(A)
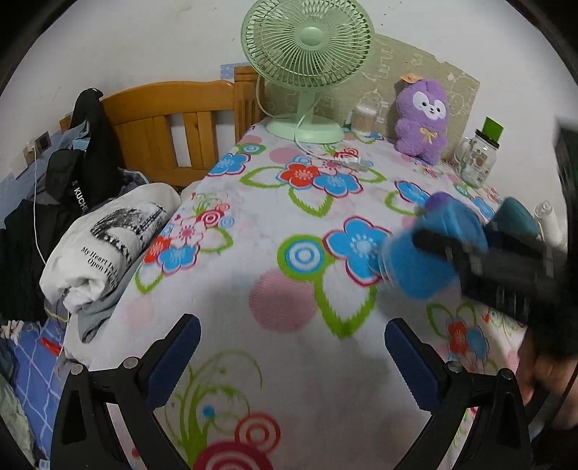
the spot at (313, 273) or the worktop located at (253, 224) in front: the spot at (313, 273)
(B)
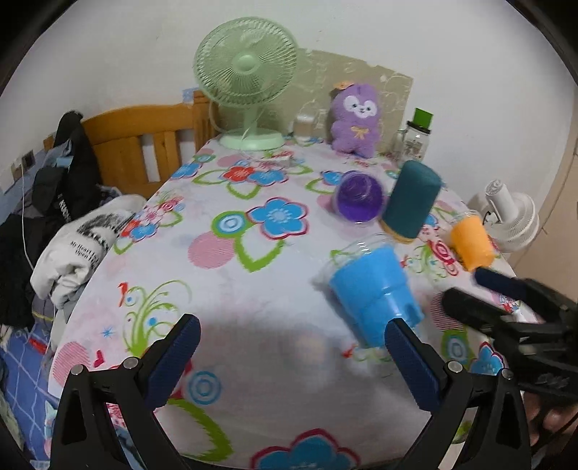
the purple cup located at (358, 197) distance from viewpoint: 32.7 centimetres
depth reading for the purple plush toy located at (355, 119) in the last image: 48.7 centimetres
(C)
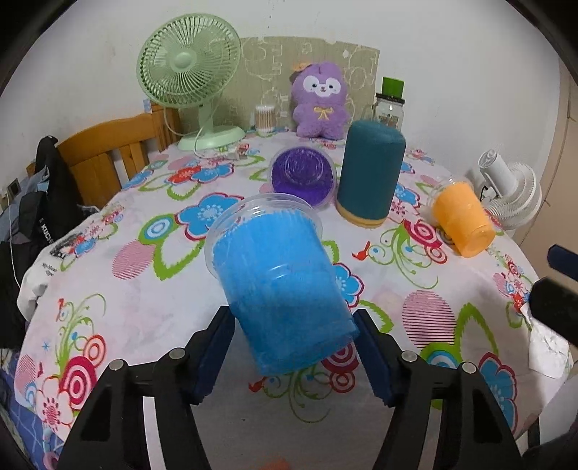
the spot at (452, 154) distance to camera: 58.7 centimetres
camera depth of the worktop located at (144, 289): 16.8 centimetres
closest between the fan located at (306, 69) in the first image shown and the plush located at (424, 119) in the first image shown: the fan
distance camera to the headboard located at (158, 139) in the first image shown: 55.6 centimetres
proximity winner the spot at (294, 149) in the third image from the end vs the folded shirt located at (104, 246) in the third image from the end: the folded shirt located at (104, 246) in the third image from the end
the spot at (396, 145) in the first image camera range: 44.7 centimetres
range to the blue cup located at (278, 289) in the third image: 9.3 centimetres
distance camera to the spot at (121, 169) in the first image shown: 61.2 centimetres
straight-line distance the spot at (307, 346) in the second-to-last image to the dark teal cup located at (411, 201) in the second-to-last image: 21.9 centimetres
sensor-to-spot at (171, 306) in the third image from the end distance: 16.4 centimetres
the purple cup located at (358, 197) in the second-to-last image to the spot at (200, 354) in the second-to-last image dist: 29.8 centimetres
